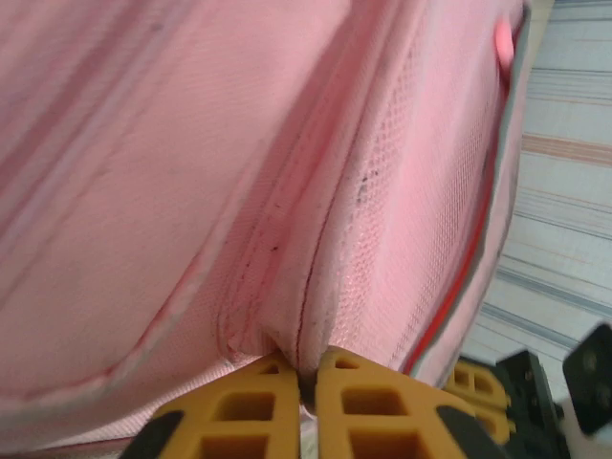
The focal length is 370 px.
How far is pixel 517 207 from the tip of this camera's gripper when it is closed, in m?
0.660

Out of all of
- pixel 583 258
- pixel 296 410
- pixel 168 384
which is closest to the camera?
pixel 296 410

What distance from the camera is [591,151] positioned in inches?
22.43

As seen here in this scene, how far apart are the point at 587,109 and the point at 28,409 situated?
73.4cm

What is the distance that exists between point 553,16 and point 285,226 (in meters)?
0.724

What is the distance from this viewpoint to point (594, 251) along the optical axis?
0.574 metres

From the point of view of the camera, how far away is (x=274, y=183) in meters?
0.091

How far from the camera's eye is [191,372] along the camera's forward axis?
9.2 centimetres

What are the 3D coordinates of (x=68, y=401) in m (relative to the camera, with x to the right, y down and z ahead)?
(-0.047, 0.035, 0.074)

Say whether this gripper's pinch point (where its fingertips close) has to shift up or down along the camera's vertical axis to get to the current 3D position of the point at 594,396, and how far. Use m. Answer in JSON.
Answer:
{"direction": "down", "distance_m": 0.046}

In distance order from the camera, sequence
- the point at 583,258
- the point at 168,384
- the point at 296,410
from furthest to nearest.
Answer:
the point at 583,258 → the point at 168,384 → the point at 296,410

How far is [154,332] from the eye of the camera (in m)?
0.082

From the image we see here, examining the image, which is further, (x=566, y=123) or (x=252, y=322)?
(x=566, y=123)

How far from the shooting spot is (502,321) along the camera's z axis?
66.1cm

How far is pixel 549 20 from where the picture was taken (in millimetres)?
591

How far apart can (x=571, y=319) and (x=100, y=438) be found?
71.1 cm

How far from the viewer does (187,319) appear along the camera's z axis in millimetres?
88

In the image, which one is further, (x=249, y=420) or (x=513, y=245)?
(x=513, y=245)

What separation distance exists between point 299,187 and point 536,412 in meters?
0.192

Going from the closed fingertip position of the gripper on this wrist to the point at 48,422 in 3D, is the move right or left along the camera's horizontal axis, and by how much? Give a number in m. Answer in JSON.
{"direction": "left", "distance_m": 0.051}

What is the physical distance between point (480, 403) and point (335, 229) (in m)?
0.166

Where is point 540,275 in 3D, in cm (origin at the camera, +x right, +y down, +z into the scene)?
(40.1, 8.2, 62.0)

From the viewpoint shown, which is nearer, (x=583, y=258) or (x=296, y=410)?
(x=296, y=410)

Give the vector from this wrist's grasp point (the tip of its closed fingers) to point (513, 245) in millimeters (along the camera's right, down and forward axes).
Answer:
(367, -3, 549)

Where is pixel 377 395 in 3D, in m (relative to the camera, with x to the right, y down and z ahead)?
(0.014, 0.032, 0.071)

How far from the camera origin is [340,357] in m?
0.082

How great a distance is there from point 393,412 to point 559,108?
0.693 m
